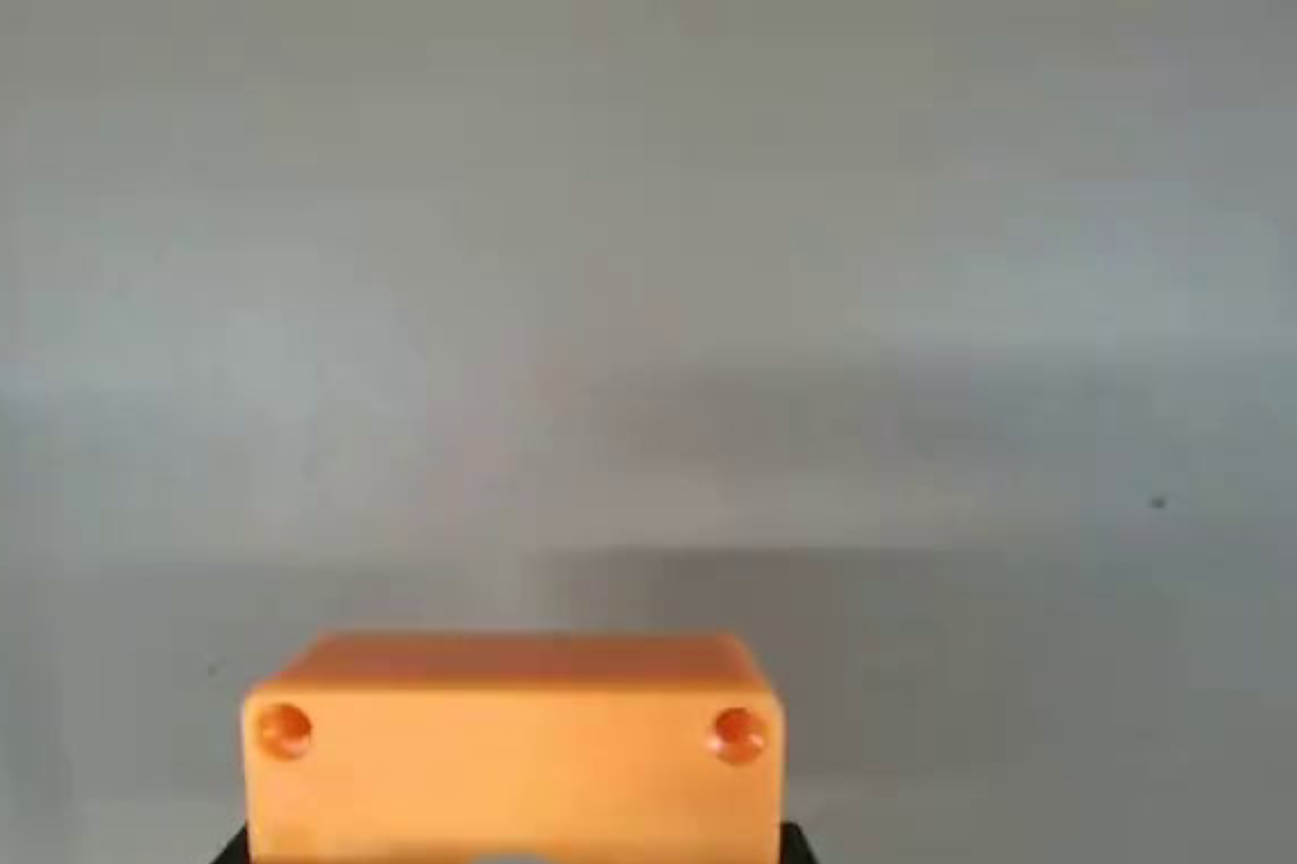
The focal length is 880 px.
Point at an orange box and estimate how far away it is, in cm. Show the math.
Pixel: (407, 758)
Edges: (252, 861), (776, 861)
Size in the image = 776 - 252 = 524 px
Physical size ~ 7.5 cm
Depth = focal length * physical size / size in the image = 880 * 7.5 / 524 = 12.6 cm
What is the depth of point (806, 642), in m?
0.28
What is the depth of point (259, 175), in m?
0.26
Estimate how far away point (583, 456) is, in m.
0.27
